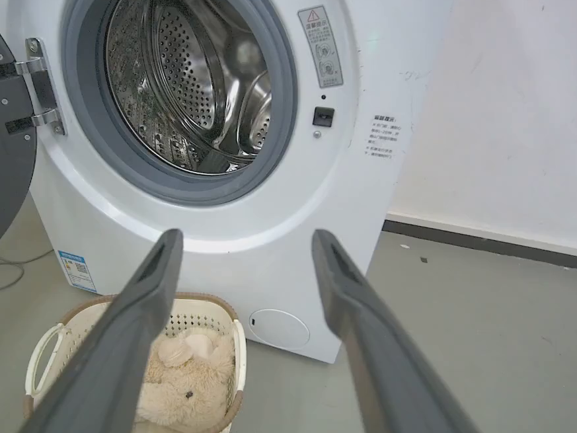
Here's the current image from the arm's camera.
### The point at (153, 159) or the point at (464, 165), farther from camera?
The point at (464, 165)

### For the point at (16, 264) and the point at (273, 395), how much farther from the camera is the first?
17.4 cm

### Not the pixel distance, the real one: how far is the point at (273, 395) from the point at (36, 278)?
64.5 cm

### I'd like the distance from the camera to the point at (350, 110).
37.6 cm

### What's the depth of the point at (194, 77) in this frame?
76.5 cm

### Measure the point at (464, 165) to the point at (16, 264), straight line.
120.2 cm

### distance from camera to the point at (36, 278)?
72.7 cm

